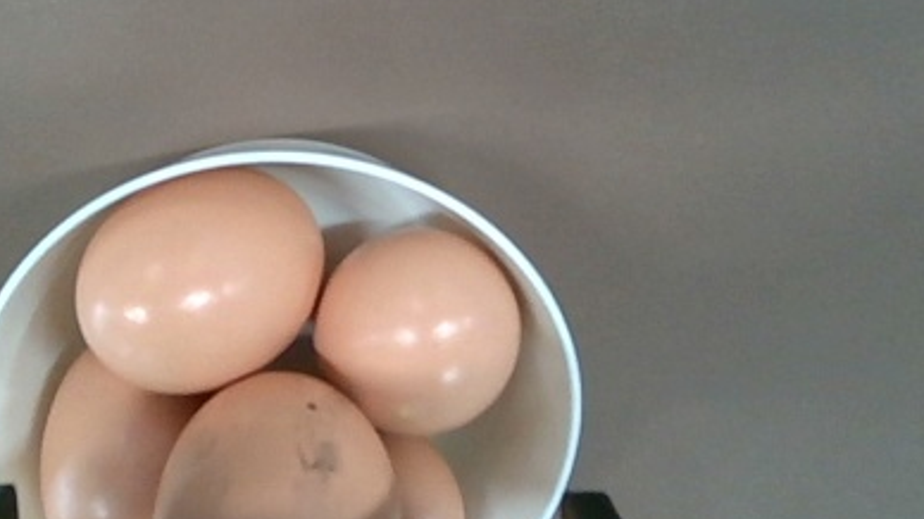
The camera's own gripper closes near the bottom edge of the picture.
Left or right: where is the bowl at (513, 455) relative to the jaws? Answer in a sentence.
The lateral correction needed for the bowl at (513, 455) is to the right.
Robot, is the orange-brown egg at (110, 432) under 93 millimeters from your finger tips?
yes
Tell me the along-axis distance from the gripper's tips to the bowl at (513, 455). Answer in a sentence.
Depth-wise, along the approach, the bowl at (513, 455) lies in front of the fingers by 3.2 centimeters.
